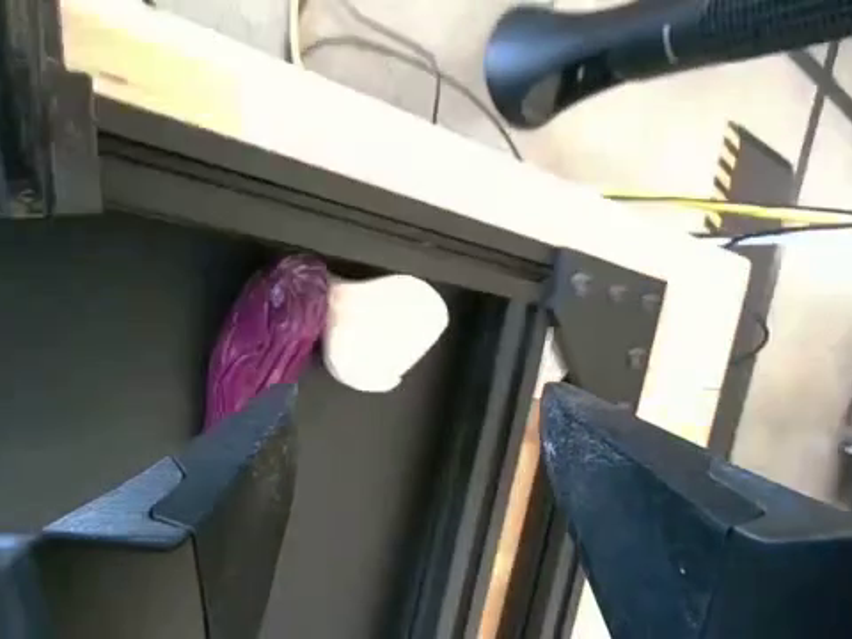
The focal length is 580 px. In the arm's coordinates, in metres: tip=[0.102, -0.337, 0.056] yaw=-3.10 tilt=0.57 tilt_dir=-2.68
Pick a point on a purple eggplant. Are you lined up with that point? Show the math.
Purple eggplant: pixel (260, 338)
Where the gripper would land: (316, 366)
Gap right in the picture ≈ -0.014 m
Gap up in the picture ≈ 0.009 m
Picture right, in the arm's axes = (cos(yaw), sin(yaw)) = (cos(-3.10), sin(-3.10)) = (-0.999, -0.042)
Picture up, in the arm's axes = (-sin(yaw), cos(yaw)) = (0.042, -0.999)
Move = gap right × picture right + gap up × picture up = -0.014 × (-0.999, -0.042) + 0.009 × (0.042, -0.999) = (0.014, -0.008) m
Goal = tip + move = (0.102, -0.337) + (0.014, -0.008) = (0.116, -0.345) m
Distance to move = √(0.014² + (-0.008)²) = 0.016 m
Lined up (within 0.02 m)? 0.016 < 0.02, so yes
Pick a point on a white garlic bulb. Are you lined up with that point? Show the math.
White garlic bulb: pixel (384, 329)
Where the gripper would land: (316, 366)
Gap right in the picture ≈ 0.017 m
Gap up in the picture ≈ 0.009 m
Picture right, in the arm's axes = (cos(yaw), sin(yaw)) = (cos(-3.10), sin(-3.10)) = (-0.999, -0.042)
Picture up, in the arm's axes = (-sin(yaw), cos(yaw)) = (0.042, -0.999)
Move = gap right × picture right + gap up × picture up = 0.017 × (-0.999, -0.042) + 0.009 × (0.042, -0.999) = (-0.017, -0.010) m
Goal = tip + move = (0.102, -0.337) + (-0.017, -0.010) = (0.085, -0.347) m
Distance to move = √((-0.017)² + (-0.010)²) = 0.01972 m
Lined up (within 0.02 m)? 0.01972 < 0.02, so yes
